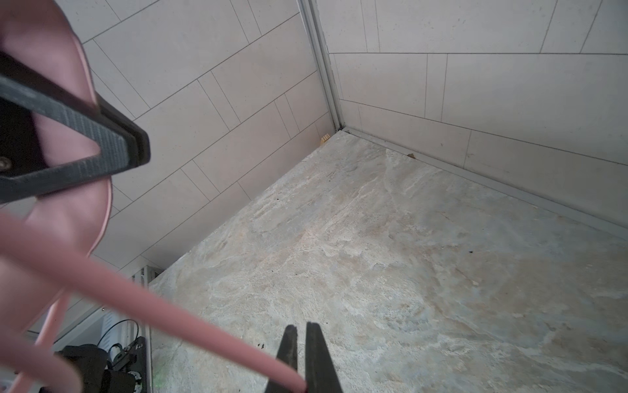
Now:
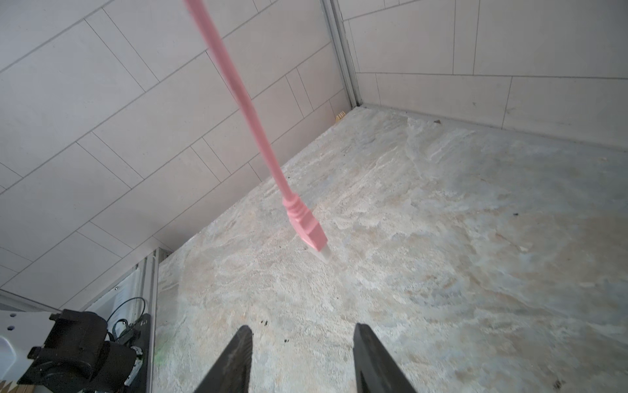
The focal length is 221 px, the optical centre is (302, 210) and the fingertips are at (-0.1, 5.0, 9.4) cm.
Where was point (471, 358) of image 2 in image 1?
[434, 376]
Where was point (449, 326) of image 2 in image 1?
[418, 349]
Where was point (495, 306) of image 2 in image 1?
[453, 332]
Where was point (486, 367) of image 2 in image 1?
[445, 383]
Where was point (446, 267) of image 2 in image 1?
[417, 296]
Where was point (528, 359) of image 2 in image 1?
[475, 376]
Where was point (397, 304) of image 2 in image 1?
[377, 329]
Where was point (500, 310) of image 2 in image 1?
[457, 335]
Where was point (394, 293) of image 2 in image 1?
[375, 319]
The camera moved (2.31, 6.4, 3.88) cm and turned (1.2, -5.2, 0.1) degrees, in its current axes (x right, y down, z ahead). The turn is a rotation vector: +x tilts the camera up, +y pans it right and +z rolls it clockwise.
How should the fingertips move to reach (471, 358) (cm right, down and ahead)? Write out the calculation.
Match in image 1: (434, 376)
Lens distortion: small, but non-square pixels can throw off triangulation
Depth ≈ 22.3 cm
Right of the camera ≈ 17.2 cm
Down from the camera ≈ 13.9 cm
From the fingertips = (right, down, depth) - fingertips = (17.2, 13.9, 22.3) - (-0.1, 5.0, 9.4) = (17.3, 8.9, 12.9) cm
Between the fingers? no
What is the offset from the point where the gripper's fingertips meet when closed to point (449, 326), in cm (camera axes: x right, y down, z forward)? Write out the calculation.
Match in image 1: (418, 349)
Lens distortion: small, but non-square pixels can throw off triangulation
Depth ≈ 24.7 cm
Right of the camera ≈ 16.5 cm
Down from the camera ≈ 12.0 cm
From the fingertips = (right, down, depth) - fingertips = (16.5, 12.0, 24.7) - (-0.1, 5.0, 9.4) = (16.6, 7.0, 15.3) cm
Between the fingers? no
